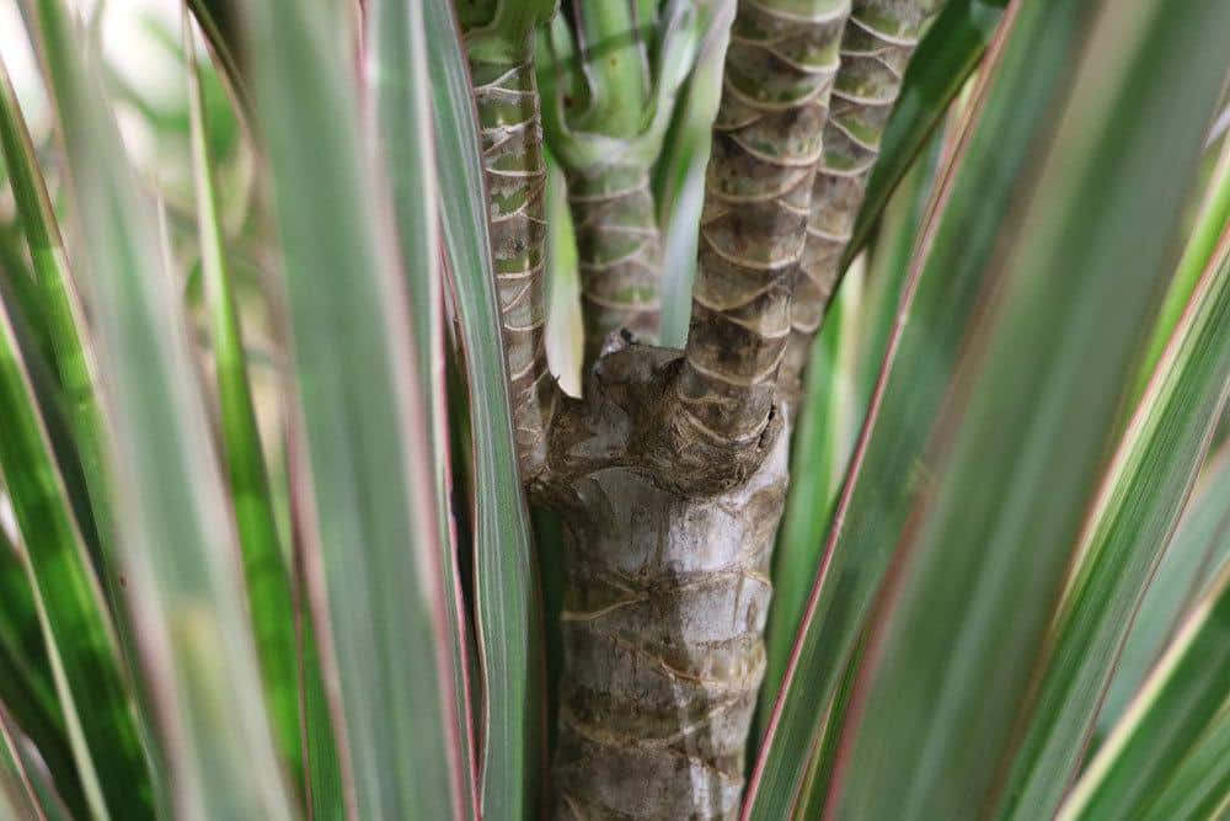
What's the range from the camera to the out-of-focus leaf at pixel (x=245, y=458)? Approximately 32.0 centimetres.
